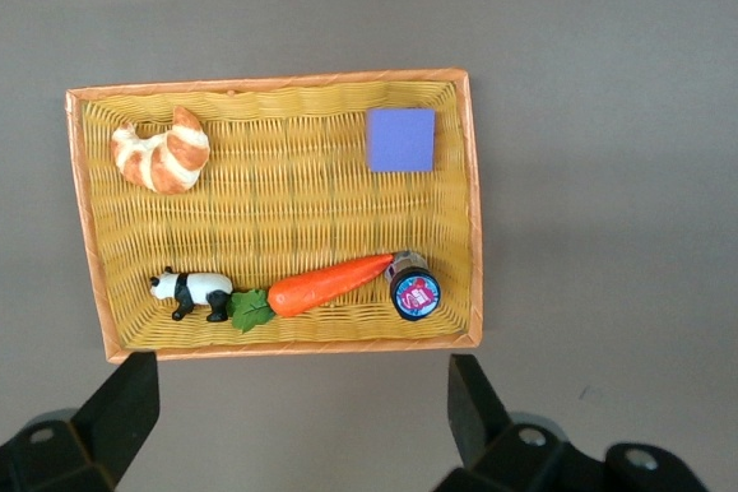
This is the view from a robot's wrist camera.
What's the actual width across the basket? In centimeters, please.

27.7

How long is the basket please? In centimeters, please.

39.7

